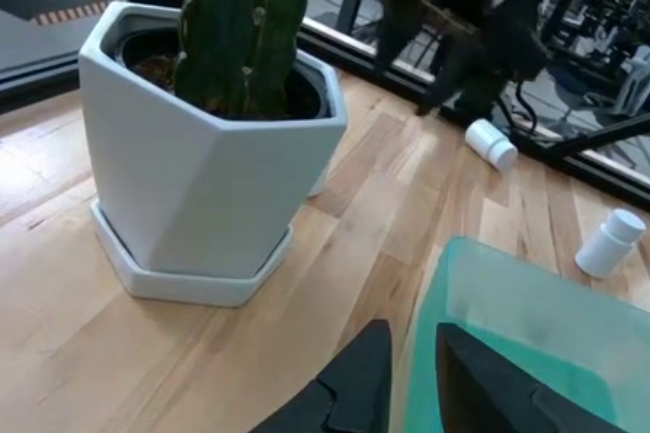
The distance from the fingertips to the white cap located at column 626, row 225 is 44 cm.
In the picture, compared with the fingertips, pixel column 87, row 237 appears higher.
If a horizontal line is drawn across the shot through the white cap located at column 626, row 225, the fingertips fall below it.
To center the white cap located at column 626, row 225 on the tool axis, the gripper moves 24 cm right and 7 cm down.
